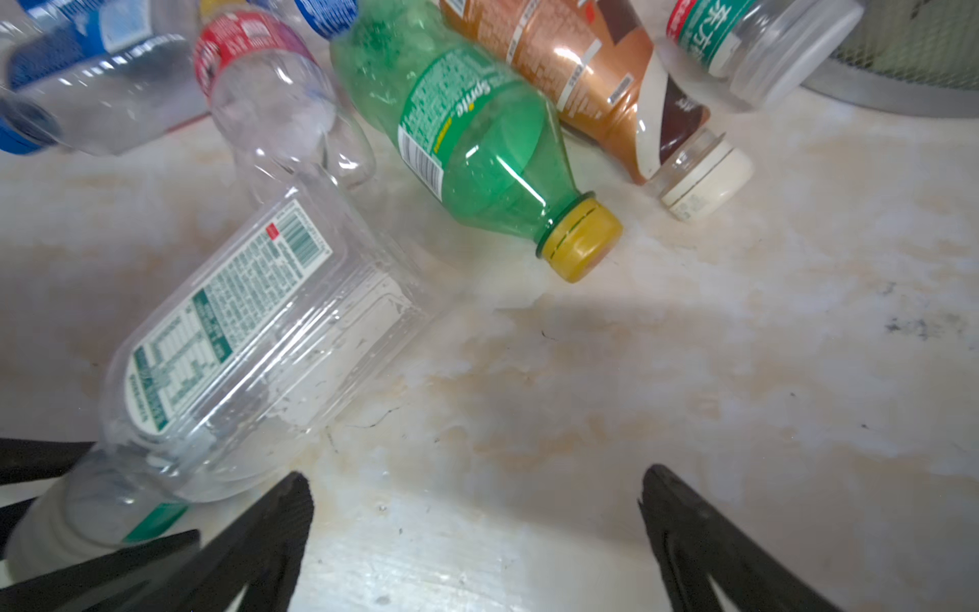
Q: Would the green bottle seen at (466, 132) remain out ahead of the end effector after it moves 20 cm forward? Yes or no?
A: No
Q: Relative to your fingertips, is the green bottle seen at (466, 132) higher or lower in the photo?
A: Higher
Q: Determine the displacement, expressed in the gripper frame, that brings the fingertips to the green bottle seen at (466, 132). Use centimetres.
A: left by 0.1, up by 7.9 and forward by 7.7
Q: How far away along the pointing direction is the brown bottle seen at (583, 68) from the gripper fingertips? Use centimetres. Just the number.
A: 10.3
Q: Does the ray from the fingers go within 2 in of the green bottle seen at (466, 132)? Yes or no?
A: No
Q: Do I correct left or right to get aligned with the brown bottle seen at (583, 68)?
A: right
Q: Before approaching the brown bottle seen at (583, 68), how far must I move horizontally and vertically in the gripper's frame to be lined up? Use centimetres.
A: right by 4.7 and up by 10.1
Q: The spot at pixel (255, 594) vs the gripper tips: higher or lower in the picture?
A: Lower
